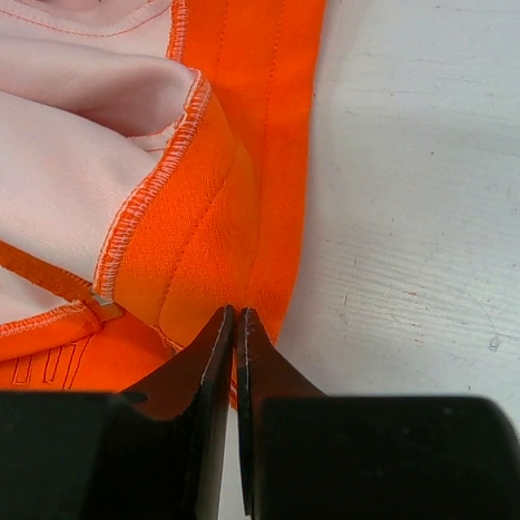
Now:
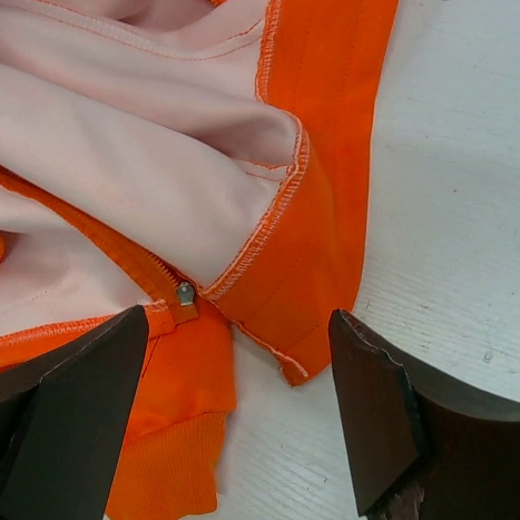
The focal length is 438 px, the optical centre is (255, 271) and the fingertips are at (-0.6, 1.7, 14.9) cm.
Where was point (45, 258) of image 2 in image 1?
out of view
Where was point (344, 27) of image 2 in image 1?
out of view
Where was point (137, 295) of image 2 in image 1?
[56, 297]
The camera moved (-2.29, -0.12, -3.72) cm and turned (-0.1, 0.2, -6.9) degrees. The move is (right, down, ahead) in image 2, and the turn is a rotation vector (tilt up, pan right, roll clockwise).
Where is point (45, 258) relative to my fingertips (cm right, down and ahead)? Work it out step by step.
In image 1: out of view, so can't triangulate
Depth ≈ 27.0 cm
Right of the camera ≈ -13.1 cm
Down from the camera ≈ -0.8 cm
From the fingertips = (right, down, depth) − fingertips = (-13.1, -0.8, 27.0) − (-0.6, 1.7, 14.9) = (-12.5, -2.5, 12.1) cm
Between the fingers? no
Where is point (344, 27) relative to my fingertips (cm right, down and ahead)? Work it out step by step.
In image 1: out of view, so can't triangulate
Depth ≈ 25.7 cm
Right of the camera ≈ 5.3 cm
Down from the camera ≈ -14.5 cm
From the fingertips = (right, down, depth) − fingertips = (5.3, -14.5, 25.7) − (-0.6, 1.7, 14.9) = (5.9, -16.2, 10.8) cm
Between the fingers? no
